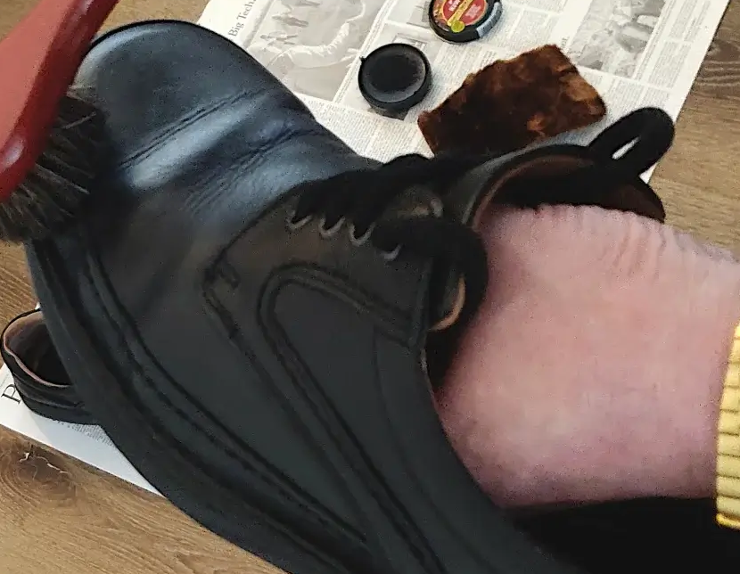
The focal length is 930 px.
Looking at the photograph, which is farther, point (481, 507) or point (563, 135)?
point (563, 135)

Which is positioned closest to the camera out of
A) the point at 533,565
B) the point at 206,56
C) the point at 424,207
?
the point at 533,565

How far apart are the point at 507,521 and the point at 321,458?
0.12 meters

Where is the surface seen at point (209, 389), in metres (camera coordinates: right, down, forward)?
(-0.09, 0.06, 0.52)

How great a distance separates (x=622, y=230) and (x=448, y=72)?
0.32 m

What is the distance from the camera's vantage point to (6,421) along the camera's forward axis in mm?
698

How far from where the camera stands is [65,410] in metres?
0.65

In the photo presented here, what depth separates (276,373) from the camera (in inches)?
19.3

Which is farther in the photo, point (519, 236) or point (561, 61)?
point (561, 61)

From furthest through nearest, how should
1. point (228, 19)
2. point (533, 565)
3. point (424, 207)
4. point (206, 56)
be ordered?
point (228, 19)
point (206, 56)
point (424, 207)
point (533, 565)

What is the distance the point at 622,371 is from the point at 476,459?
0.08 meters

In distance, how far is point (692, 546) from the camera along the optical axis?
16.0 inches

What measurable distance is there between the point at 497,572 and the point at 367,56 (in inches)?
18.3

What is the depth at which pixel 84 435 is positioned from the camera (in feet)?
2.22

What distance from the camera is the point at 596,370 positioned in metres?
0.42

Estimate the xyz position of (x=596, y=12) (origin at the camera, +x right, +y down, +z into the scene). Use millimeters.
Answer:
(176, -213, 727)

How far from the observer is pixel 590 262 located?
45 cm

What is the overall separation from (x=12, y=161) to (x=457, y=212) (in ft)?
0.77

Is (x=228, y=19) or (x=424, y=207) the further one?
(x=228, y=19)

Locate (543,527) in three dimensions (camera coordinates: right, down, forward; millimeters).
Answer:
(81, 112, 431)

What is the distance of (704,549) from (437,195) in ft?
0.66

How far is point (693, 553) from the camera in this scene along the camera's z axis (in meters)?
0.41

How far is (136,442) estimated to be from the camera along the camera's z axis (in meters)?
0.54
